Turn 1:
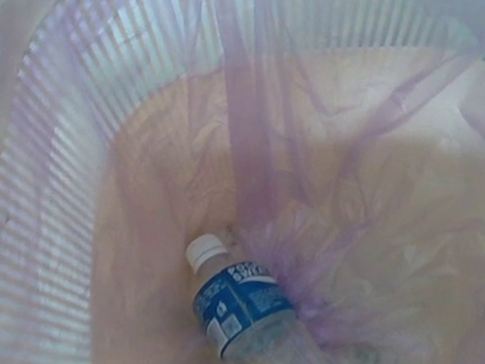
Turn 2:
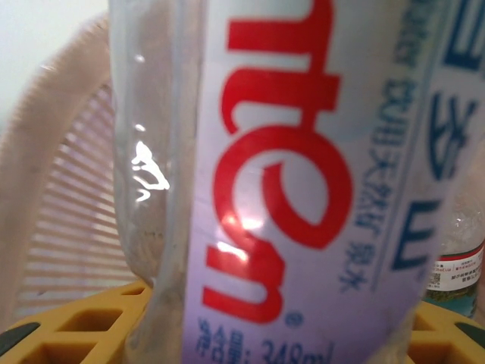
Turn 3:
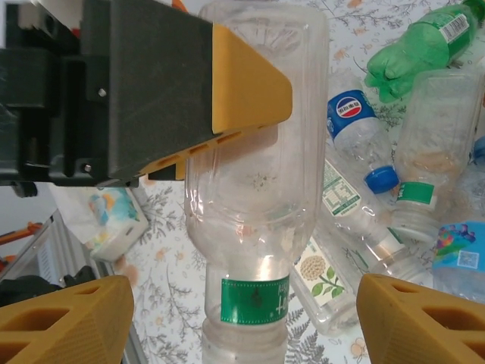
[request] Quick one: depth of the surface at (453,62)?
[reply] About 341 millimeters.
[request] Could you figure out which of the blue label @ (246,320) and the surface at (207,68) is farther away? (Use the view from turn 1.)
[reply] The blue label @ (246,320).
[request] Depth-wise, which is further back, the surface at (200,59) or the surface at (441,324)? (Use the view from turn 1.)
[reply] The surface at (441,324).
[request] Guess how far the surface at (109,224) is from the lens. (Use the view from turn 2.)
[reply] About 157 millimeters.
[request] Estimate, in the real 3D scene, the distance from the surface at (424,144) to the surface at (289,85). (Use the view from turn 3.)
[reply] About 224 millimeters.
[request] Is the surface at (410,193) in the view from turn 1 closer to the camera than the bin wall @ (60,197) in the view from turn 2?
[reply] No.
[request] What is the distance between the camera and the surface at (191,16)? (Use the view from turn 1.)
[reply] About 241 millimeters.
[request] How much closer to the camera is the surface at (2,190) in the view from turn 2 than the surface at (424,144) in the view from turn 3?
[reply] 175 millimeters.
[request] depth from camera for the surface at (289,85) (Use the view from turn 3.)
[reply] About 120 millimeters.
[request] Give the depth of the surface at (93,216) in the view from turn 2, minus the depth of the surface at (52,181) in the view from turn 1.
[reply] -70 millimeters.
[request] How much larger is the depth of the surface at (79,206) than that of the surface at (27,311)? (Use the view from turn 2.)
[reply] About 28 millimeters.
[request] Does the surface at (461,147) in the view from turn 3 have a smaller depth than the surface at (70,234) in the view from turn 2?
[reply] No.
